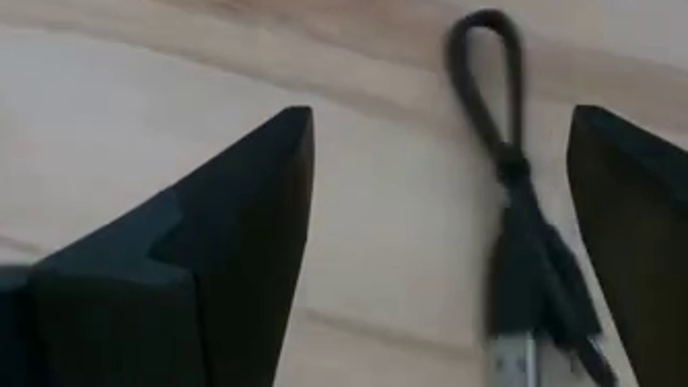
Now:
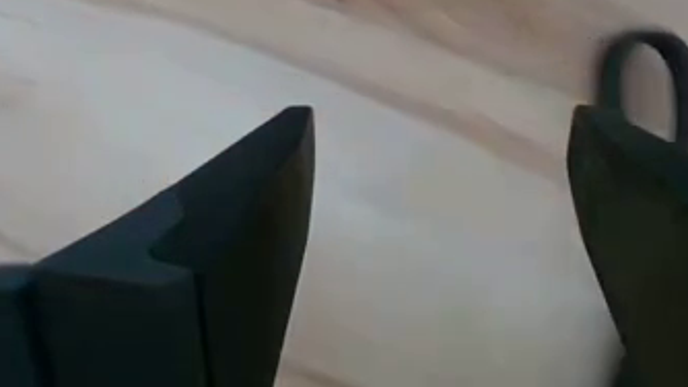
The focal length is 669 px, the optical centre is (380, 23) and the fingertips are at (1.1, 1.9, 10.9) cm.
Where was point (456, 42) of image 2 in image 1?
[335, 37]
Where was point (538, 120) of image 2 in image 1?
[405, 89]
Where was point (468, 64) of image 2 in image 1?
[346, 53]
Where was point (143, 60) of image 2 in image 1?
[67, 69]
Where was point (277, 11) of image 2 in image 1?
[183, 24]
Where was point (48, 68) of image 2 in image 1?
out of view
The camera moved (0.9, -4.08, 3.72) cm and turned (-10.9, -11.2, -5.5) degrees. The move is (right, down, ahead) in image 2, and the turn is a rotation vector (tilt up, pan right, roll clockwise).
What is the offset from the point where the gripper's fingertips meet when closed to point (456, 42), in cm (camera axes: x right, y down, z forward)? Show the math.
In image 1: (335, 37)
Lens distortion: small
Without the rotation = (335, 37) rotated by (10.9, 11.2, 5.5) degrees = (472, -90)
Disparity in y = -90 − 42 = -132 px
Pixels from centre = -90 − 23 = -113 px
Depth = (focal length × move down − pixels from centre × move ahead) ÷ disparity = (669 × (-4.08) − (-113) × 3.72) ÷ (-132) = (-2729.52 − (-420.36)) ÷ (-132) = -2309.16 ÷ (-132) = 17.5 cm
Right of the camera = (x − centre x) × depth ÷ focal length = (456 − 380) × 17.5 ÷ 669 = 2.0 cm
Down from the camera = (y − centre y) × depth ÷ focal length = (42 − 23) × 17.5 ÷ 669 = 0.5 cm
Offset = (right, down, depth) − fingertips = (2.0, 0.5, 17.5) − (1.1, 1.9, 10.9) = (0.9, -1.4, 6.6) cm
Between the fingers? no
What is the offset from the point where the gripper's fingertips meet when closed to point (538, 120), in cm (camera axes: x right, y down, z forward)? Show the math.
In image 1: (405, 89)
Lens distortion: small
Without the rotation = (405, 89) rotated by (10.9, 11.2, 5.5) degrees = (538, -30)
Disparity in y = -30 − 120 = -150 px
Pixels from centre = -30 − 23 = -53 px
Depth = (focal length × move down − pixels from centre × move ahead) ÷ disparity = (669 × (-4.08) − (-53) × 3.72) ÷ (-150) = (-2729.52 − (-197.16)) ÷ (-150) = -2532.36 ÷ (-150) = 16.9 cm
Right of the camera = (x − centre x) × depth ÷ focal length = (538 − 380) × 16.9 ÷ 669 = 4.0 cm
Down from the camera = (y − centre y) × depth ÷ focal length = (120 − 23) × 16.9 ÷ 669 = 2.5 cm
Offset = (right, down, depth) − fingertips = (4.0, 2.5, 16.9) − (1.1, 1.9, 10.9) = (2.9, 0.6, 6.0) cm
Between the fingers? no
